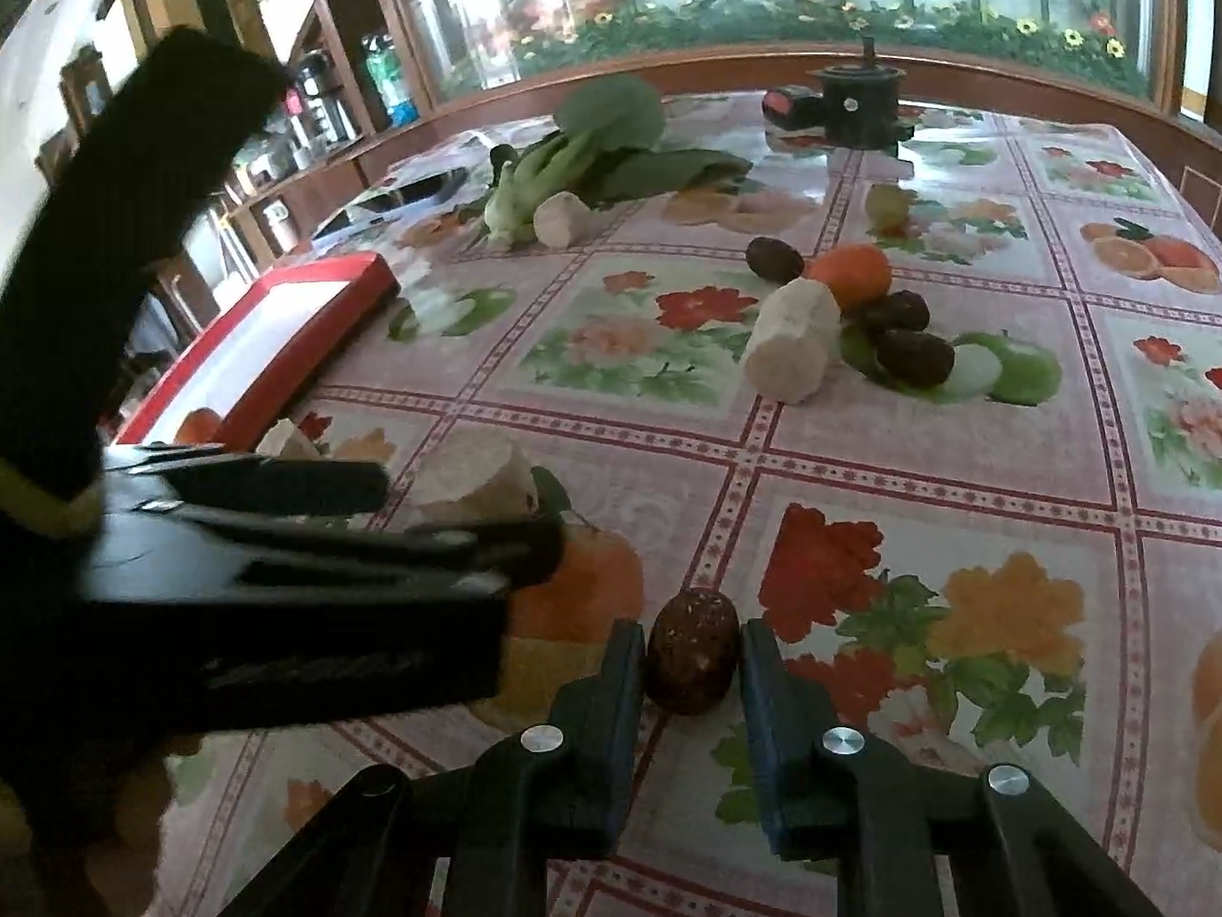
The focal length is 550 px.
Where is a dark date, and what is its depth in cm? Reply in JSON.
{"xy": [690, 654], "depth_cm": 11.0}
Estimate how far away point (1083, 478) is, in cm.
13.5
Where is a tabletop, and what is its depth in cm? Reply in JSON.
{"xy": [1002, 453], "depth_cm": 14.9}
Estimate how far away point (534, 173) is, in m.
0.285
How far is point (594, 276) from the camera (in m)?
0.246
